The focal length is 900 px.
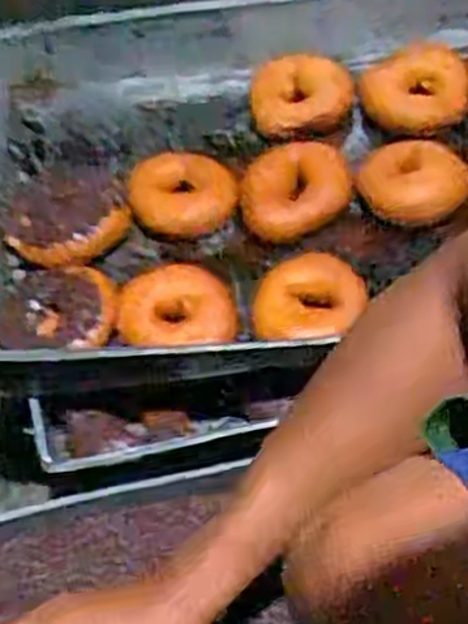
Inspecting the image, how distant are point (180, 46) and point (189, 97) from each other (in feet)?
0.150

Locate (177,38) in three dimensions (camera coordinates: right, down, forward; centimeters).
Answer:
(-5.0, -25.1, 89.6)

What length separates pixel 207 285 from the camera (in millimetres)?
755

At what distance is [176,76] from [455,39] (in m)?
0.270

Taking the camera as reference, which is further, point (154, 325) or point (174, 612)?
point (154, 325)

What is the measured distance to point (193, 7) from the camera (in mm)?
884

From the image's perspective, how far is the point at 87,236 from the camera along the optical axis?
796 mm

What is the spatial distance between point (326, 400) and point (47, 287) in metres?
0.327

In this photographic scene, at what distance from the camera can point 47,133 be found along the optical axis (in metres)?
0.902

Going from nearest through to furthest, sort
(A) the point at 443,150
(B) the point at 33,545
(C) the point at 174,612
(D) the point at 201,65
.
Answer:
(C) the point at 174,612
(B) the point at 33,545
(A) the point at 443,150
(D) the point at 201,65

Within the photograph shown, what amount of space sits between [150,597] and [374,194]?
41.0cm

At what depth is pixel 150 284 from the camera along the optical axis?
738 millimetres

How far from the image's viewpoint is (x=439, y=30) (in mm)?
888

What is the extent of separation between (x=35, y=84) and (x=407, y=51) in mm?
349

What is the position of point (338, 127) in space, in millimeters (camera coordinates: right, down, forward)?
(95, -164, 841)

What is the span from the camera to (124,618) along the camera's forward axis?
51.8 cm

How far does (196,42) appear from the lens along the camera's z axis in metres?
0.897

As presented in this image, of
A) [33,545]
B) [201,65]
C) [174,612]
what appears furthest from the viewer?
[201,65]

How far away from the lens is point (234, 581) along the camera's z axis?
516 millimetres

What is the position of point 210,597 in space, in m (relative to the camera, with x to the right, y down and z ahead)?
(-0.014, 0.169, 0.519)

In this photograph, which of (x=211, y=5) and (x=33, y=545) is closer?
(x=33, y=545)

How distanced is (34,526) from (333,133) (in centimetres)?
43.0

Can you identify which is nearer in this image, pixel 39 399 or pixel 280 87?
pixel 39 399
